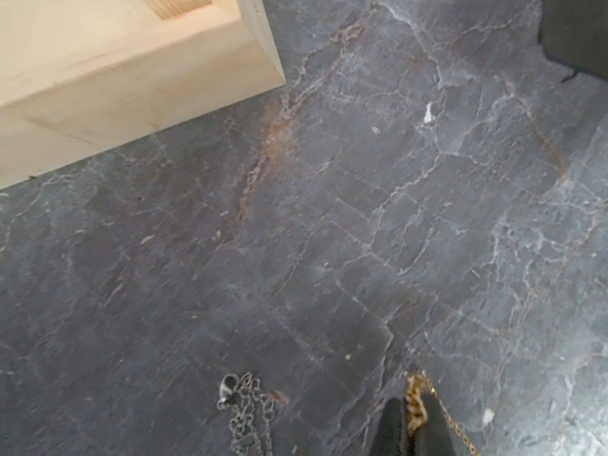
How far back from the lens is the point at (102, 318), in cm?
about 15.2 centimetres
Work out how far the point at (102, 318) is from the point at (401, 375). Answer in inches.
about 4.0 inches
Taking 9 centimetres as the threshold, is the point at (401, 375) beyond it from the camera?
yes
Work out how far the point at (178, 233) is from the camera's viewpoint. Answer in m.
about 0.149 metres
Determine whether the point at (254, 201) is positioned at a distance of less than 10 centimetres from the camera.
no
